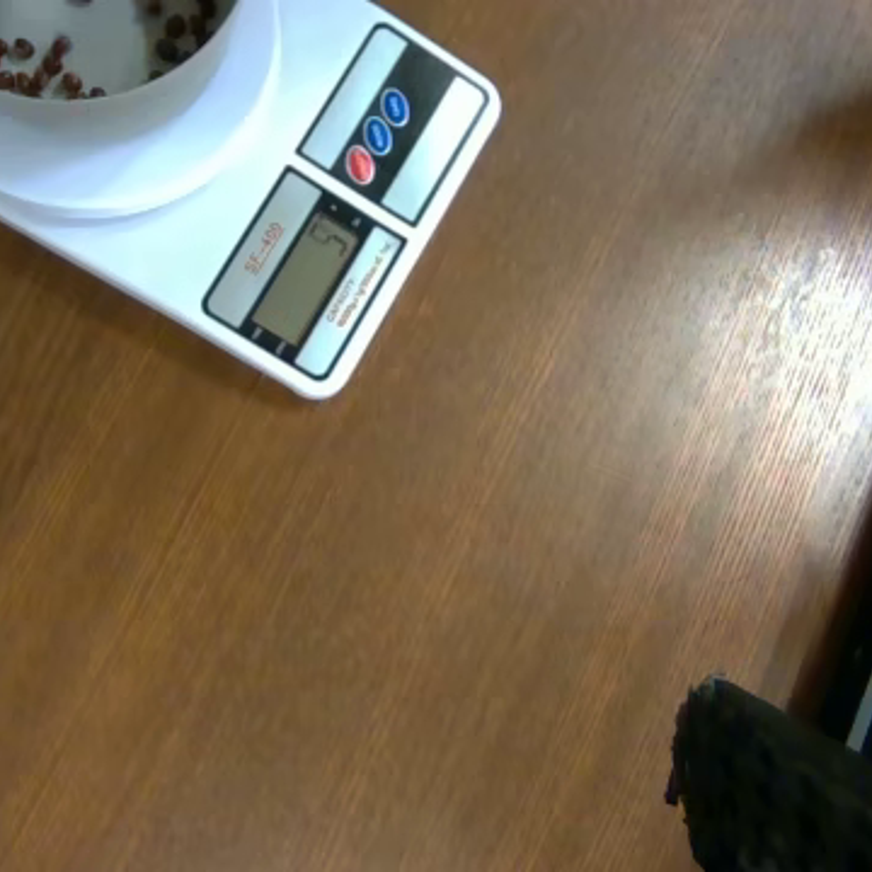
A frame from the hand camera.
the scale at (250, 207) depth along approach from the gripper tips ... 24.0 cm
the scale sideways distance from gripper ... Left 2.8 cm
